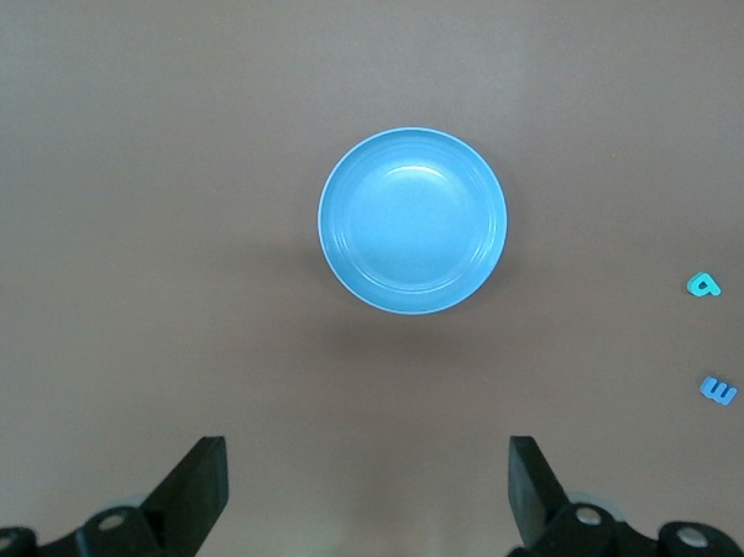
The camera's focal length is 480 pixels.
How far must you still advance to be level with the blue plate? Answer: 36.2 cm
